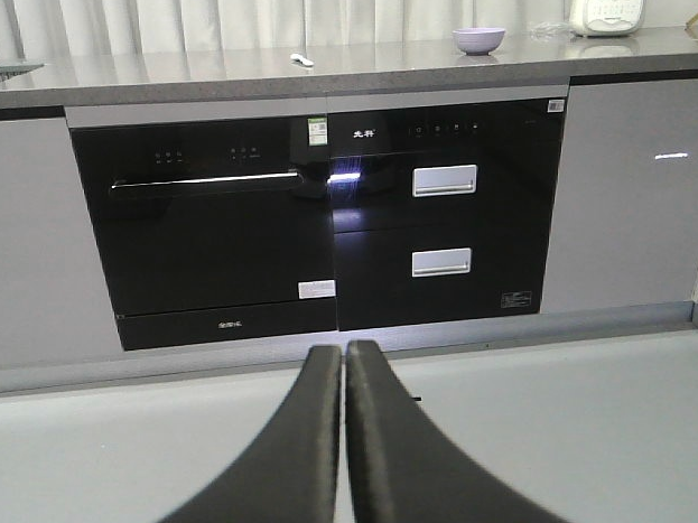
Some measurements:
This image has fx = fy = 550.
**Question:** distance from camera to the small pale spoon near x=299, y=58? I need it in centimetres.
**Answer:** About 143.0 centimetres.

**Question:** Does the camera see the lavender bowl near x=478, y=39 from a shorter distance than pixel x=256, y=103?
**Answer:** No.

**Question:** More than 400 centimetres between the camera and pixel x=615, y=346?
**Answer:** No.

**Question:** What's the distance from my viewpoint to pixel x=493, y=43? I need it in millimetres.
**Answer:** About 1501 millimetres.

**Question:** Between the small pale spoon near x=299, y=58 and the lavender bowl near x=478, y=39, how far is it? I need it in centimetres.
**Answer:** About 48.3 centimetres.

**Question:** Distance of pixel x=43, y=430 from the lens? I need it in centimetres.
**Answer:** About 138.6 centimetres.

